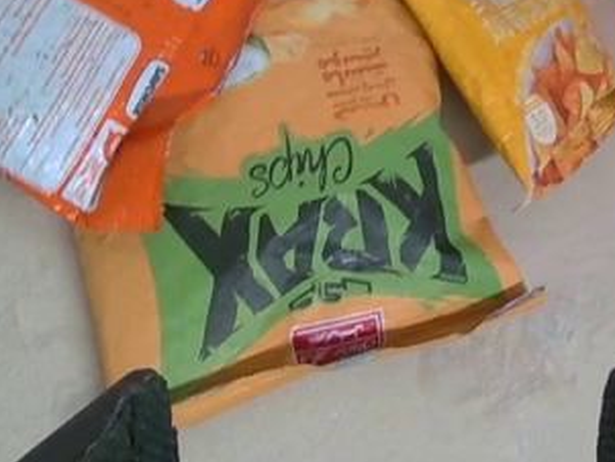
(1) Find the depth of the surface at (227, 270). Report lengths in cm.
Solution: Approx. 26.6 centimeters
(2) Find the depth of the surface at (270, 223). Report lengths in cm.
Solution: Approx. 26.9 centimeters
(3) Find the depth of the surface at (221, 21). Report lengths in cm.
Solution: Approx. 27.3 centimeters
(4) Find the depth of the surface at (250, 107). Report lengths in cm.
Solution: Approx. 27.3 centimeters
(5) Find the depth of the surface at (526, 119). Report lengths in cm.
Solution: Approx. 30.5 centimeters
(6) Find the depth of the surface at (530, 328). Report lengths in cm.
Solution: Approx. 34.7 centimeters
